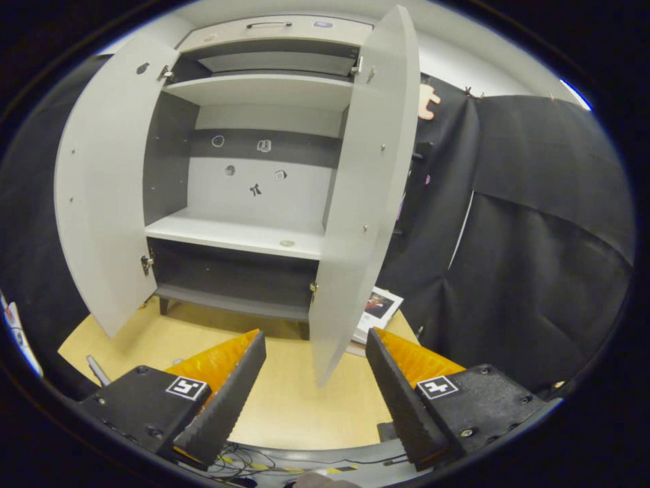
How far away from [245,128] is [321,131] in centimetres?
24.5

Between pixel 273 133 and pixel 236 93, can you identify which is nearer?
pixel 236 93

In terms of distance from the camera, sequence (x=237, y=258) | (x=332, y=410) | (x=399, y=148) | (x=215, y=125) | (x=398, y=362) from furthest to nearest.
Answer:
(x=237, y=258), (x=215, y=125), (x=332, y=410), (x=399, y=148), (x=398, y=362)

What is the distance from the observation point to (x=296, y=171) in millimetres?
641

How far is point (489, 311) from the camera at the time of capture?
0.766 metres

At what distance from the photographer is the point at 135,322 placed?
0.472 metres

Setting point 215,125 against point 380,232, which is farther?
point 215,125

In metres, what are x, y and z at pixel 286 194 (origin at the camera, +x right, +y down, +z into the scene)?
(-0.123, -0.179, 0.668)

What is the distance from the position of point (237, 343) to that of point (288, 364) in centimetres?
52.2

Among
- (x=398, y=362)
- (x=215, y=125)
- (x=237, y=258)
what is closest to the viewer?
(x=398, y=362)

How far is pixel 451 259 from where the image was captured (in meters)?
1.099

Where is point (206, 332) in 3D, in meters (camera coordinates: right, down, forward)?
(-0.369, 0.315, 0.552)

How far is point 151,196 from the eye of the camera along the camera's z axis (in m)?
0.417

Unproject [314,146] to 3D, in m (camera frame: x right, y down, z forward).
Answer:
(-0.028, -0.344, 0.612)

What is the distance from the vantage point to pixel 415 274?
1138 mm

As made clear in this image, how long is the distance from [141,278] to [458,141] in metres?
1.466

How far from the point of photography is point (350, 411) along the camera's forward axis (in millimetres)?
396

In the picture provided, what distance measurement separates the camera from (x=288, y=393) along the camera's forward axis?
0.432 meters

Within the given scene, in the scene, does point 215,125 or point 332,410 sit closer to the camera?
point 332,410

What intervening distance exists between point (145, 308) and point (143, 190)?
49.6 centimetres

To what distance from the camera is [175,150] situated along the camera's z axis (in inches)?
18.32

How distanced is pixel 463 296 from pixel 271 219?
3.409 feet

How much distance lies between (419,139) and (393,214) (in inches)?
37.77
